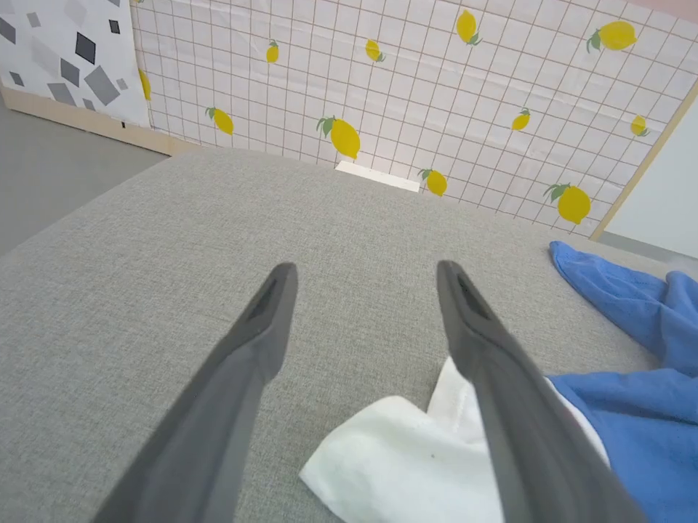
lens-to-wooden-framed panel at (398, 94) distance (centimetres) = 79
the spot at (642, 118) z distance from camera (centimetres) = 70
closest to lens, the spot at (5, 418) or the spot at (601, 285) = spot at (5, 418)
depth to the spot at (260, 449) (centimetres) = 17
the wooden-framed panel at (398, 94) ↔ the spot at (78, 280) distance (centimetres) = 75
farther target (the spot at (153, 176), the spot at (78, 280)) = spot at (153, 176)
